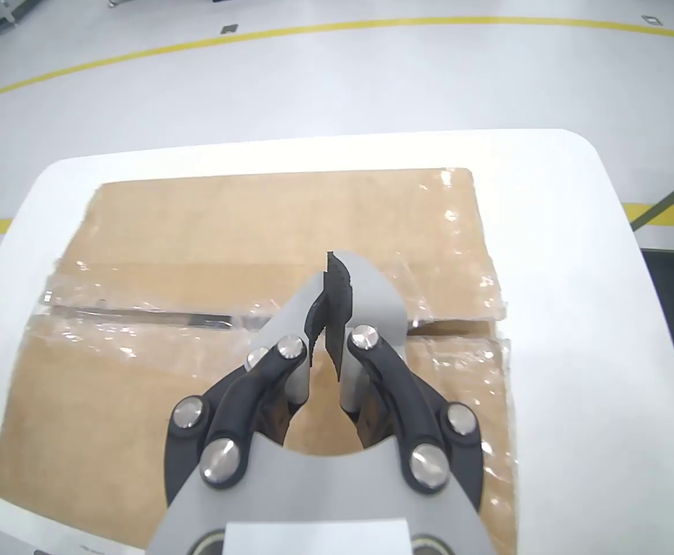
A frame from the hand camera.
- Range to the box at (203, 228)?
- 198 millimeters.
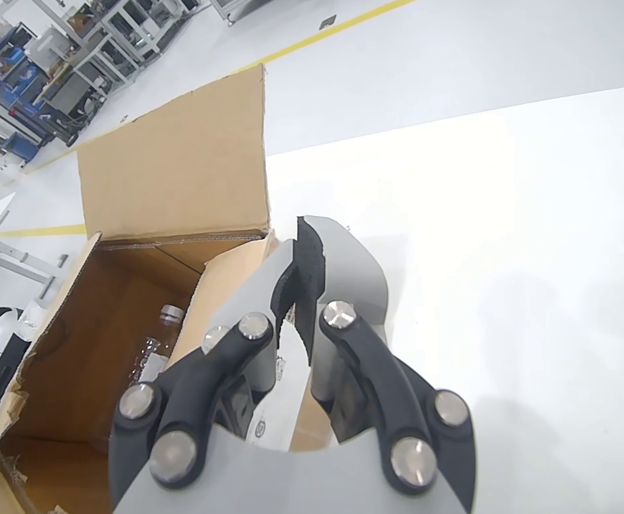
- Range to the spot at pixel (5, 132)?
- 4749 millimeters.
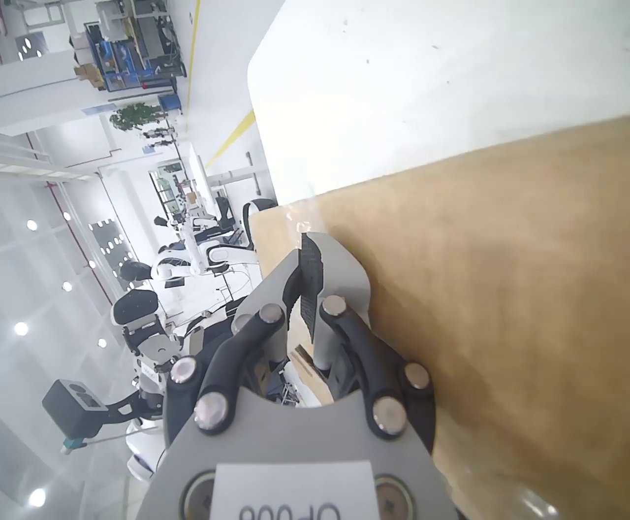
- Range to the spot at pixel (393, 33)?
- 199 millimeters.
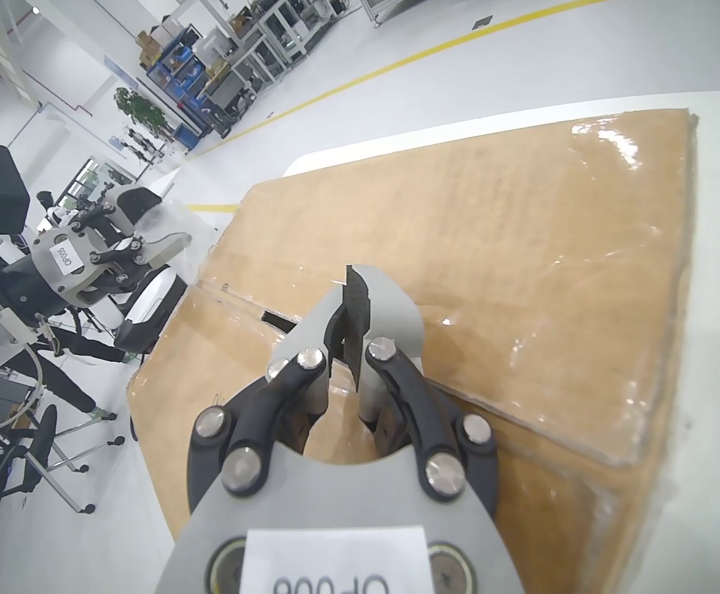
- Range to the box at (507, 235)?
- 106 millimeters.
